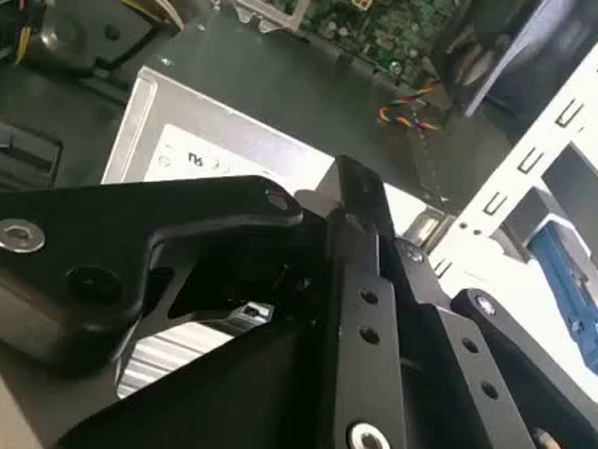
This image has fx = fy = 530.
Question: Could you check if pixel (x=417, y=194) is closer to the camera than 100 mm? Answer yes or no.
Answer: no

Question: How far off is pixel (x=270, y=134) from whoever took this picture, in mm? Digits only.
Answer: 215

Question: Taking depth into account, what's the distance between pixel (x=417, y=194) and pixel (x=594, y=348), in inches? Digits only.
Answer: 5.7

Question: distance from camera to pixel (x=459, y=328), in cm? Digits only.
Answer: 9.4

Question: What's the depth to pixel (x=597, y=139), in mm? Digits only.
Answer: 359

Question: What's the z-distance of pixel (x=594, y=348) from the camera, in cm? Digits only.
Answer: 27.9

